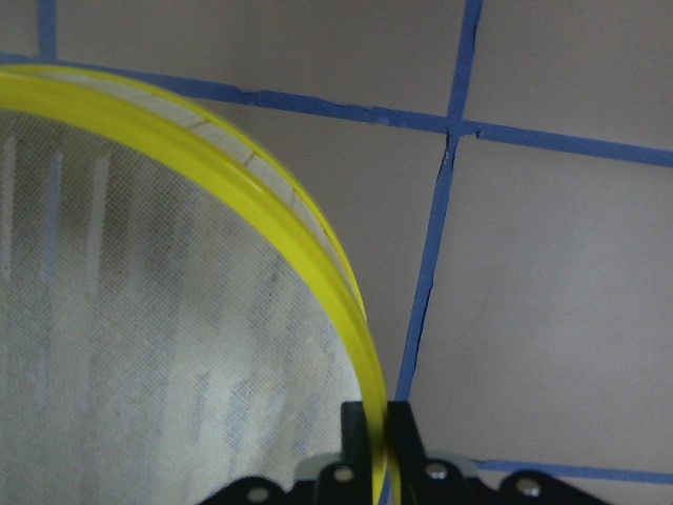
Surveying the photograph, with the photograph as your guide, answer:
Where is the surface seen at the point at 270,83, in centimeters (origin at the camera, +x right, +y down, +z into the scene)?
(-4.2, -9.7, 28.4)

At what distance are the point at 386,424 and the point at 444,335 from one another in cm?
19.4

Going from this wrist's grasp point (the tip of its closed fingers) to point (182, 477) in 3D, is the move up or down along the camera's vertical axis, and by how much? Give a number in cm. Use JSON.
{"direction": "down", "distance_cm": 4.0}

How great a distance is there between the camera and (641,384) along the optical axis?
0.35 meters

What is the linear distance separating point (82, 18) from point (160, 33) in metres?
0.04

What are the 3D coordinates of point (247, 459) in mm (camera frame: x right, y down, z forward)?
(-42, 92, 213)

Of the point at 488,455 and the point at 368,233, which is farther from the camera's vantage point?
the point at 488,455

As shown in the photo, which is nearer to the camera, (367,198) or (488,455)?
(367,198)

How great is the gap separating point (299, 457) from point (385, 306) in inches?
5.43

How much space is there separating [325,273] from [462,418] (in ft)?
0.85

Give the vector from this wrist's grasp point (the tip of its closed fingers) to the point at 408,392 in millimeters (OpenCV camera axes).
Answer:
(36, 42, 184)

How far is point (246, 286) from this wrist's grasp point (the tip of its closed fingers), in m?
0.07

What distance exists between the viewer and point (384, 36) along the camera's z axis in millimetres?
279

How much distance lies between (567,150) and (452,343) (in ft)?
0.48

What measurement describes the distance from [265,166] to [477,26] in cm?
19.8

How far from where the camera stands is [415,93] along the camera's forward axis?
288 mm

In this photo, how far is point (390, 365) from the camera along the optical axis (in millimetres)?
338

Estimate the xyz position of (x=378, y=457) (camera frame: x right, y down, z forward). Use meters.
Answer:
(0.011, 0.062, 0.145)

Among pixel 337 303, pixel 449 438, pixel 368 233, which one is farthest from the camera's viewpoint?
pixel 449 438

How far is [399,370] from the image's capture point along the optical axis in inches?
13.34

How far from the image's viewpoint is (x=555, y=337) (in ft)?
1.10

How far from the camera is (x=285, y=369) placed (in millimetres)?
201

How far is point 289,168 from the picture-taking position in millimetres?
297

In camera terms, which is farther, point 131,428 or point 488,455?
point 488,455

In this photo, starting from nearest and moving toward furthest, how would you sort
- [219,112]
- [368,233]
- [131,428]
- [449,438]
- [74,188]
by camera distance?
[74,188], [131,428], [219,112], [368,233], [449,438]

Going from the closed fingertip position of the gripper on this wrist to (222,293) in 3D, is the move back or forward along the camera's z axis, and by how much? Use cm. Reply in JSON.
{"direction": "forward", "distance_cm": 3.6}

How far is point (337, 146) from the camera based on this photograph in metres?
0.29
